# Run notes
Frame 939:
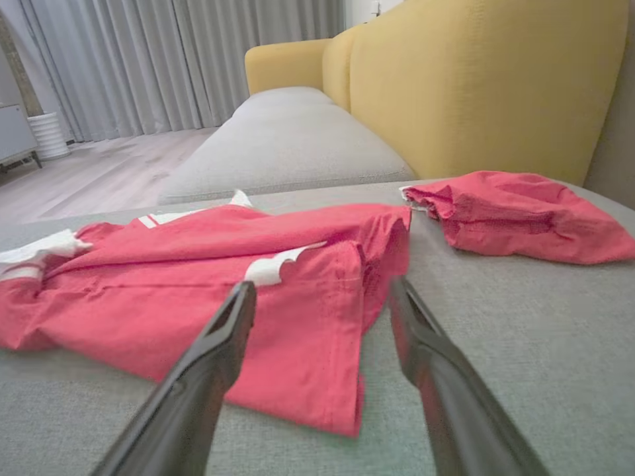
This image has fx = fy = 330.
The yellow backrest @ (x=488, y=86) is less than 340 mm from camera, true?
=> no
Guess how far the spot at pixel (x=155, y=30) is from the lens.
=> 3057 mm
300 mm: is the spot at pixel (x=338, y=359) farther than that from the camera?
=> no
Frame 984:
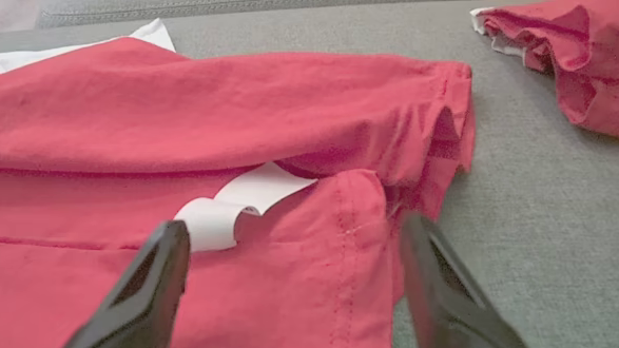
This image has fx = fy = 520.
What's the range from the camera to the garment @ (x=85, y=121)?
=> 226 mm
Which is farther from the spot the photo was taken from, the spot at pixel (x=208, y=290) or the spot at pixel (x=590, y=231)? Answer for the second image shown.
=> the spot at pixel (x=590, y=231)
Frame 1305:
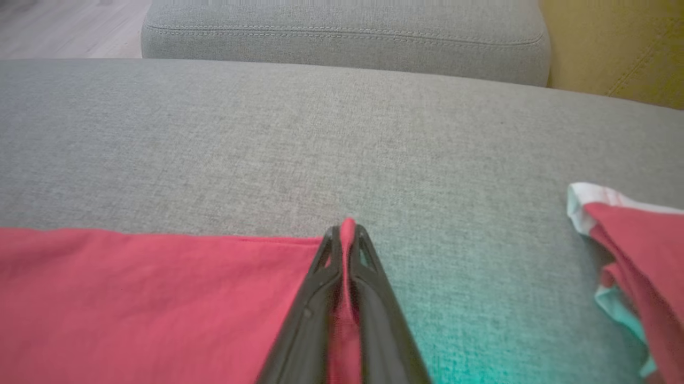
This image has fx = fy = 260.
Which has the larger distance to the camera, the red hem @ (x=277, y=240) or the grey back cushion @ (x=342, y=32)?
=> the grey back cushion
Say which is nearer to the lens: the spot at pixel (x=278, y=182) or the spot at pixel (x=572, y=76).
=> the spot at pixel (x=278, y=182)
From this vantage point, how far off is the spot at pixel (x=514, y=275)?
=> 98 mm
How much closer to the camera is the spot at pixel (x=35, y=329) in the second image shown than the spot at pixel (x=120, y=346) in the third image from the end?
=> 35 mm
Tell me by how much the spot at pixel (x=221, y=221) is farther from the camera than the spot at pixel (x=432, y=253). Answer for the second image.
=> 78 mm
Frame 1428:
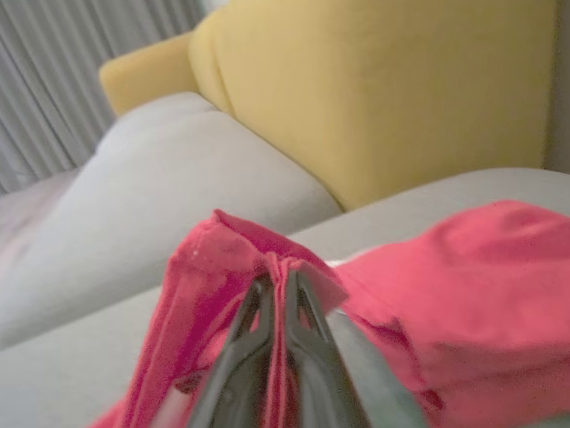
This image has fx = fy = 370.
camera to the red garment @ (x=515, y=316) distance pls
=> 156 mm
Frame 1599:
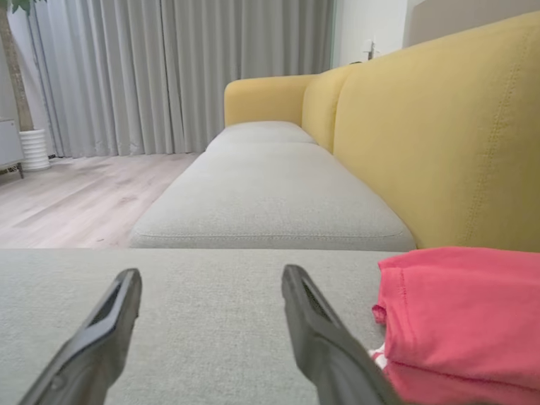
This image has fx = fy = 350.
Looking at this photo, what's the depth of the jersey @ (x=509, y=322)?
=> 246 mm
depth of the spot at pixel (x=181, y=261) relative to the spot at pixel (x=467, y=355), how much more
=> 188 mm
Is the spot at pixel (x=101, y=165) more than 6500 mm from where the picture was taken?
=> no
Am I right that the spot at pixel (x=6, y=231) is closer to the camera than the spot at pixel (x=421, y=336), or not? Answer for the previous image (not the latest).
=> no
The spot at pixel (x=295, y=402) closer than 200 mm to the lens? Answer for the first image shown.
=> yes
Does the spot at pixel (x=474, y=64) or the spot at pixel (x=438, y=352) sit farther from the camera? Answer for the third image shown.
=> the spot at pixel (x=474, y=64)
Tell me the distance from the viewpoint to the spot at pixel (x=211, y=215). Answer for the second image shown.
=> 180 mm
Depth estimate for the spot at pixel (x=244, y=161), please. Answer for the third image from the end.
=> 132 mm
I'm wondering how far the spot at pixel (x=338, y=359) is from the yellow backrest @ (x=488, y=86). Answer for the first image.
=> 551 mm
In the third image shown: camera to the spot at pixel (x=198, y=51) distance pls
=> 308 mm
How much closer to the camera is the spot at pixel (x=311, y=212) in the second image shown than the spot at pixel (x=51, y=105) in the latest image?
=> 3242 mm
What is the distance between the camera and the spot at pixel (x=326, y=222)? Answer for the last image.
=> 654 mm
